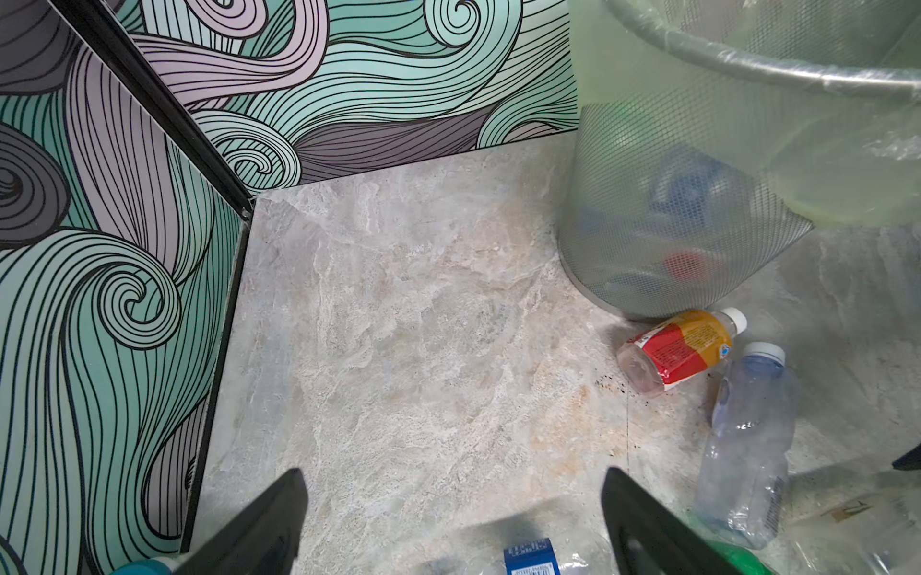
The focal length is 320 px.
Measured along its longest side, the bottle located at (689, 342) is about 0.141 meters.
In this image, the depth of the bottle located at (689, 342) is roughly 0.326 meters.
